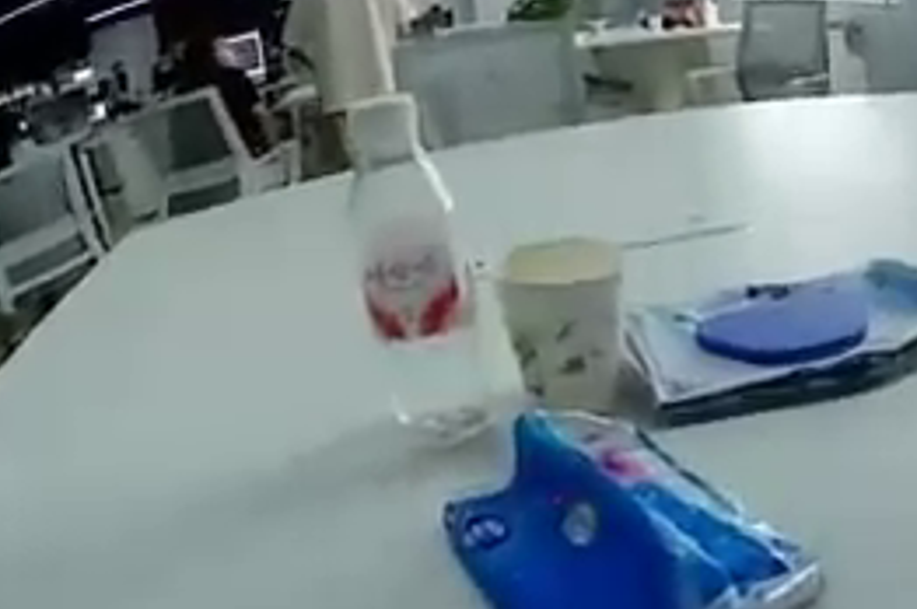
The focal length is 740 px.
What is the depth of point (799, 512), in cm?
29.9
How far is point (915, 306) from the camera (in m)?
0.406
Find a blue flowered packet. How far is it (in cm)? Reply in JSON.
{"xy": [610, 558], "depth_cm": 27.5}
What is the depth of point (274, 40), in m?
3.121
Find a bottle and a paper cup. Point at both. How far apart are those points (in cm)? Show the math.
Bottle: at (400, 201), depth ≈ 32.7 cm
Paper cup: at (561, 281), depth ≈ 37.7 cm
Difference across the image ≈ 8.1 cm
Depth difference = 37.7 - 32.7 = 5.0 cm
Total distance = √(difference across the image² + depth difference²) = √(8.1² + 5.0²) = 9.5 cm
